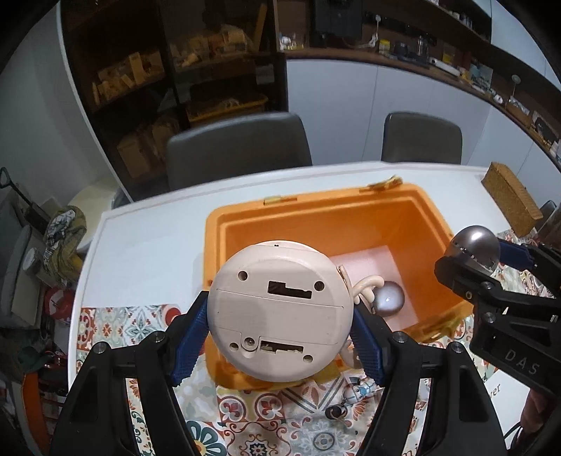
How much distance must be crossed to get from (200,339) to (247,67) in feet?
4.713

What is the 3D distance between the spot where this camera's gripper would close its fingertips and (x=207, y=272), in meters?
0.097

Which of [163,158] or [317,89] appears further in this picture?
[163,158]

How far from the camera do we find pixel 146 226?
0.440m

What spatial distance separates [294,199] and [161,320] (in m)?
0.293

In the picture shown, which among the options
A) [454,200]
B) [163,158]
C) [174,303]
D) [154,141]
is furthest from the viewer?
[163,158]

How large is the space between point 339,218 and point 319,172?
0.269 meters

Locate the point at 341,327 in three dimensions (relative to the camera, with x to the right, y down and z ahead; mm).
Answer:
(27, 38, 85)

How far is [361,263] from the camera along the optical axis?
1.120 ft

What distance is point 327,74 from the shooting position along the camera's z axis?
2.051 feet

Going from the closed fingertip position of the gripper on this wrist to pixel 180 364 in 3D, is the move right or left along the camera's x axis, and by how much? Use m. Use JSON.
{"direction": "left", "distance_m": 0.036}

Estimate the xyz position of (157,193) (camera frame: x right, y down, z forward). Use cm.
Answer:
(-65.5, -24.3, 102.1)

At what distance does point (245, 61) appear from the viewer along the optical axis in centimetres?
107.1

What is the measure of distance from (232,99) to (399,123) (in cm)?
71.6

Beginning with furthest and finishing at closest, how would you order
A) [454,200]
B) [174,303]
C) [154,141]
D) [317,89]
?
[154,141] > [317,89] > [454,200] > [174,303]

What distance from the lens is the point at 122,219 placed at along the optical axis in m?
0.462

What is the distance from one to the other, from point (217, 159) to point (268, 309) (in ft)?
1.654

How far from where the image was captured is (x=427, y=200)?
0.792ft

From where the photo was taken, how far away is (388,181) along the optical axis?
237 mm

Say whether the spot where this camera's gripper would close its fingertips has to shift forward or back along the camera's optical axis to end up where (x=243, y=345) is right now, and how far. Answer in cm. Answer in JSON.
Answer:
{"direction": "back", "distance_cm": 4.3}

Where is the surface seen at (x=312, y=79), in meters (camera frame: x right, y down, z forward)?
(0.128, -0.592, 0.636)

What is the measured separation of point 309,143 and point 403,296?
77.5 cm

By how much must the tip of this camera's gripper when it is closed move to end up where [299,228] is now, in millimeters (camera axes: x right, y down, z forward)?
(28, -48, 145)

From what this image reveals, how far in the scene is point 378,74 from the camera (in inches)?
24.87

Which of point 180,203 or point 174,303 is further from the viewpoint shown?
point 180,203

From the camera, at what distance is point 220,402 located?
0.770 ft
